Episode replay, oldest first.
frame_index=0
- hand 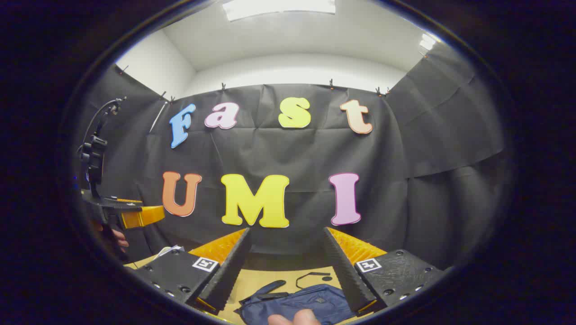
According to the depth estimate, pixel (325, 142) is seventy-four centimetres from the camera.
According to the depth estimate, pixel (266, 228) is sixty-eight centimetres from the camera.
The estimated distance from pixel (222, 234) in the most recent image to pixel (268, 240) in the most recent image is twenty-five centimetres.
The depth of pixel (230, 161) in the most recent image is seventy-three centimetres.
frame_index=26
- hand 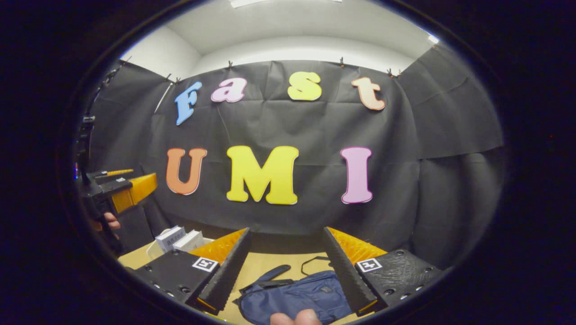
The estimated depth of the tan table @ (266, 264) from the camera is sixty-four centimetres.
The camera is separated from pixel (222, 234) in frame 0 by sixty-eight centimetres.
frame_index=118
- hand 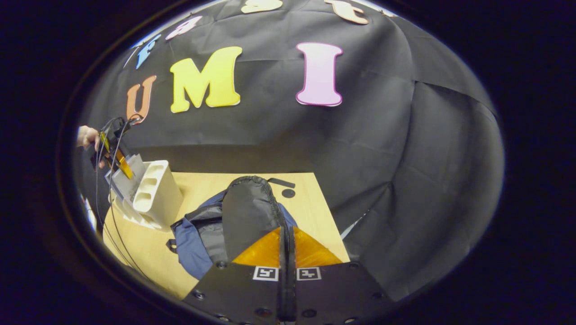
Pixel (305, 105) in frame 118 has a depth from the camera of forty-seven centimetres.
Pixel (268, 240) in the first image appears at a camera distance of sixty-six centimetres.
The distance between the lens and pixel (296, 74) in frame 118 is forty centimetres.
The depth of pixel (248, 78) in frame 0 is eighty-eight centimetres.
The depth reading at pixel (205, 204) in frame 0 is seventy centimetres.
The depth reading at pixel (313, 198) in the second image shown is sixty-six centimetres.
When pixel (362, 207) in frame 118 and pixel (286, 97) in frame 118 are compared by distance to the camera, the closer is pixel (286, 97) in frame 118.
